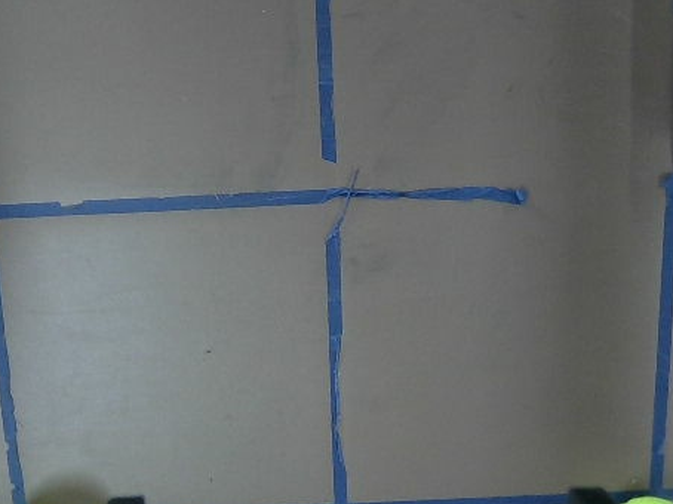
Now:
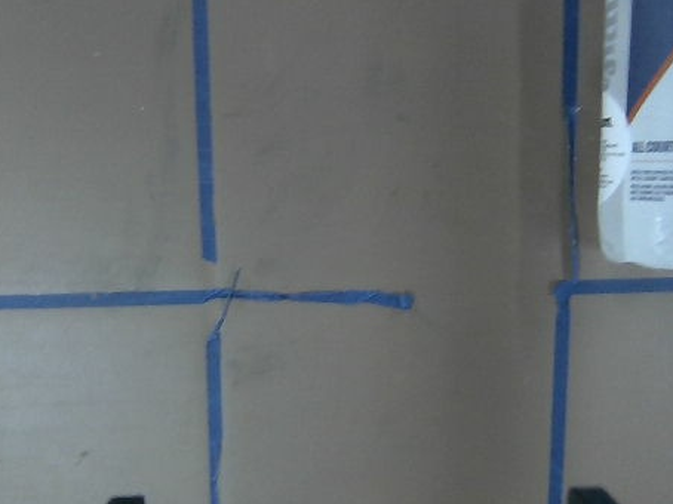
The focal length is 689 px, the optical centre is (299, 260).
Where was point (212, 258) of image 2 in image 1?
[332, 158]
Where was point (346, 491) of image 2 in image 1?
[459, 382]
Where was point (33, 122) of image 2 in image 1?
[158, 25]
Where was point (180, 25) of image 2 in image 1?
out of view
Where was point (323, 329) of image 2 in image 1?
[439, 225]
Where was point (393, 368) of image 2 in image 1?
[506, 262]
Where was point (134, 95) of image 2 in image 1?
out of view
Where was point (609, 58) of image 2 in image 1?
out of view
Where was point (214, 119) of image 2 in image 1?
[335, 19]
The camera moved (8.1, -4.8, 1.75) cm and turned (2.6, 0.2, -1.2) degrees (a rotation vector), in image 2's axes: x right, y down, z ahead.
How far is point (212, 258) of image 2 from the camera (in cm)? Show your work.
Same point in image 1: (332, 158)
Lens distortion: small
Corrected for the turn = (332, 158) rotated by (-2.6, -0.2, 1.2) degrees = (331, 190)
Parallax in x = 331 − 212 = 119 px
Pixels from centre = 331 − 299 = 32 px
Depth = (focal length × move right − pixels from centre × move ahead) / parallax = (689 × 8.1 − 32 × 1.75) / 119 = (5580.9 − 56) / 119 = 5524.9 / 119 = 46.4 cm
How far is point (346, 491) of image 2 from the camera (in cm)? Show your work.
Same point in image 1: (459, 382)
Lens distortion: small
Corrected for the turn = (459, 382) rotated by (-2.6, -0.2, 1.2) degrees = (455, 418)
Parallax in x = 455 − 346 = 109 px
Pixels from centre = 455 − 299 = 156 px
Depth = (focal length × move right − pixels from centre × move ahead) / parallax = (689 × 8.1 − 156 × 1.75) / 109 = (5580.9 − 273) / 109 = 5307.9 / 109 = 48.7 cm
